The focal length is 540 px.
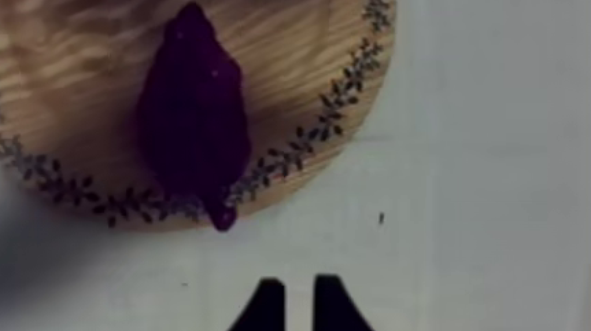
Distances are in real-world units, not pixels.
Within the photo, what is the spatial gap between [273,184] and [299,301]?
3.51 inches

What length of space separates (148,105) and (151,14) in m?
0.063

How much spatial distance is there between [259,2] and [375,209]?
164mm

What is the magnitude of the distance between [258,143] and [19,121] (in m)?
0.150

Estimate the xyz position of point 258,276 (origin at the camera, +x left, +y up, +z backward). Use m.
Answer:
(0.025, -0.075, -0.355)

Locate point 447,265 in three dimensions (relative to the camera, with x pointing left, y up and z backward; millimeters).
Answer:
(-120, -79, -405)

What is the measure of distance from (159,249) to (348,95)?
158 mm

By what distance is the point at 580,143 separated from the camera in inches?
17.19

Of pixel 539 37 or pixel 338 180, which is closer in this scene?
pixel 338 180

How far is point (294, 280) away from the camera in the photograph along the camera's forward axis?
0.364 metres

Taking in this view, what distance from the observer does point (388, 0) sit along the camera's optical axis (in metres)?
0.348

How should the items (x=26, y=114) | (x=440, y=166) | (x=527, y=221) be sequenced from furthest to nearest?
1. (x=527, y=221)
2. (x=440, y=166)
3. (x=26, y=114)

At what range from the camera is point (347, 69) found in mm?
346

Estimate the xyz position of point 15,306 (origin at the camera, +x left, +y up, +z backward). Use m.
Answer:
(0.183, -0.091, -0.304)

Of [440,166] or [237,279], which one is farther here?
[440,166]

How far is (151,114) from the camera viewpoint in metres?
0.286

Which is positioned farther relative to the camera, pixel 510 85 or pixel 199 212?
pixel 510 85

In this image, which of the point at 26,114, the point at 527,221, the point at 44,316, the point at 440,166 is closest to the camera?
the point at 26,114

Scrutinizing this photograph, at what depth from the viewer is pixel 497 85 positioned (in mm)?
397

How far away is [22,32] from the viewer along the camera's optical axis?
283 millimetres

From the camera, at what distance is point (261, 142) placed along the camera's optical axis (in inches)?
13.20

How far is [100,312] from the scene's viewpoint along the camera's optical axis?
32.3 centimetres

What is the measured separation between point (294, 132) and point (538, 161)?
223mm
